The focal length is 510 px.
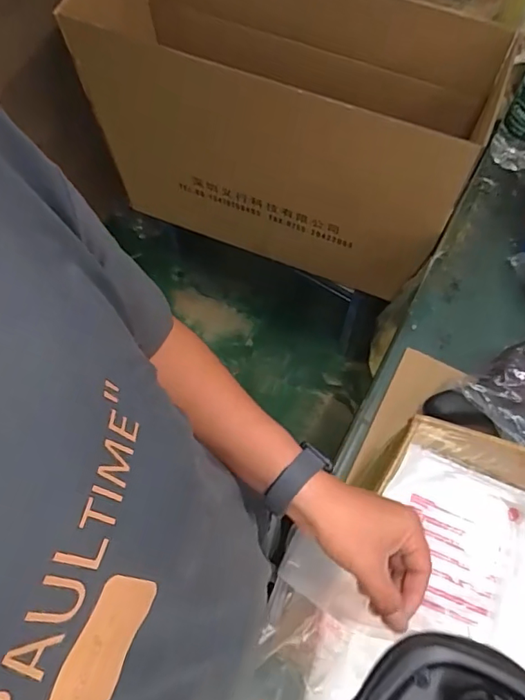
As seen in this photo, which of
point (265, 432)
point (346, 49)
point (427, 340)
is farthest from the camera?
point (346, 49)

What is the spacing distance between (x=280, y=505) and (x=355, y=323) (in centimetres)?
123.2

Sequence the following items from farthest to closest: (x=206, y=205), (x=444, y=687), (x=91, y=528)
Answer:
(x=206, y=205) → (x=444, y=687) → (x=91, y=528)

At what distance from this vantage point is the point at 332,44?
1129mm

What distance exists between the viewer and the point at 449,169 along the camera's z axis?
0.896m

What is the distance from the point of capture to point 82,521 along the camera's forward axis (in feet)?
0.718

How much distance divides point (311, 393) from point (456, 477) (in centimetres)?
90.7

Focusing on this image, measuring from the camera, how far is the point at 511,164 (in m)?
1.085

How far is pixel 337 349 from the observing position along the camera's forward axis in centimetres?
166.3

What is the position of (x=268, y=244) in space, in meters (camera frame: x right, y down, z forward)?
(0.022, -0.266, 1.338)

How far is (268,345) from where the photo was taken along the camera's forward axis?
1.742 m

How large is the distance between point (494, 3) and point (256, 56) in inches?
21.24

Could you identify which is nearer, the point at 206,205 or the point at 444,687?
the point at 444,687

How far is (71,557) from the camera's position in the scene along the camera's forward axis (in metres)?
0.213

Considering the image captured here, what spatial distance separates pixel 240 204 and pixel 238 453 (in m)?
0.894

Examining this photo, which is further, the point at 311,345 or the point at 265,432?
the point at 311,345

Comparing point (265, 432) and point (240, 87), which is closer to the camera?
point (265, 432)

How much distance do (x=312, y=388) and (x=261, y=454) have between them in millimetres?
1227

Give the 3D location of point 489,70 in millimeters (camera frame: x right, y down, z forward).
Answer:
(449, -542, 1009)

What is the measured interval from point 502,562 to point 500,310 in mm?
445

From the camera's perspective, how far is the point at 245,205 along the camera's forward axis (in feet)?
4.055

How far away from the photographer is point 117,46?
0.975 m

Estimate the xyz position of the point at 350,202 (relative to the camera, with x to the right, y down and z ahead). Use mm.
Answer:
(190, -306, 1089)
